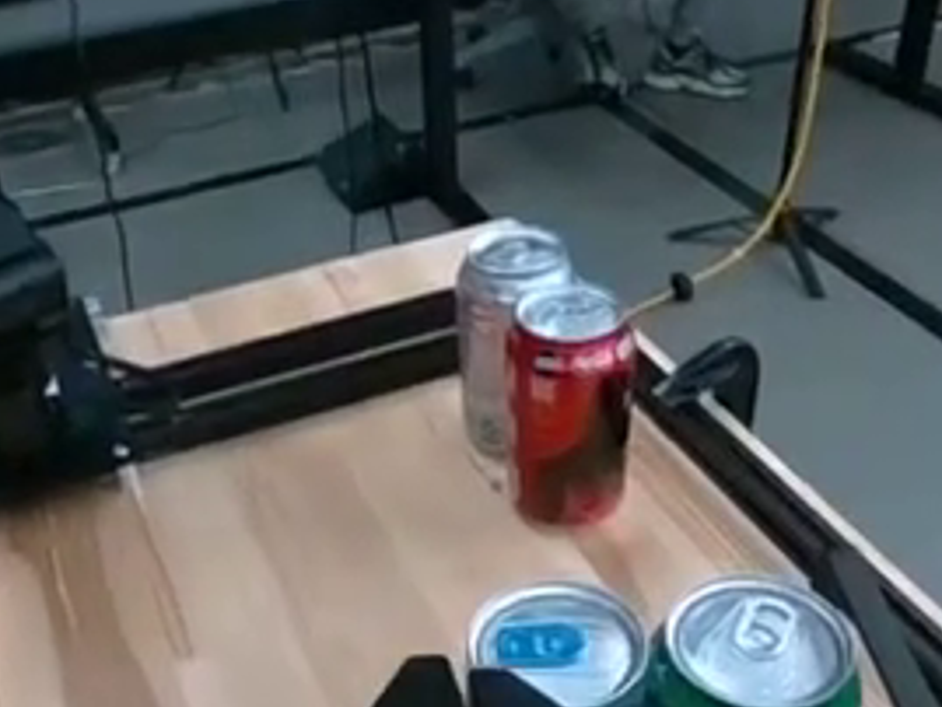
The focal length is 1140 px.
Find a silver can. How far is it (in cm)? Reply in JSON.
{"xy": [516, 264], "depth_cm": 62.1}
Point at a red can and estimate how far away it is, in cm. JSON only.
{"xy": [572, 348], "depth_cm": 56.3}
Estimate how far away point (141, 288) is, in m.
2.697
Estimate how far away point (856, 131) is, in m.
3.127
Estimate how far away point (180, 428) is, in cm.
71.4
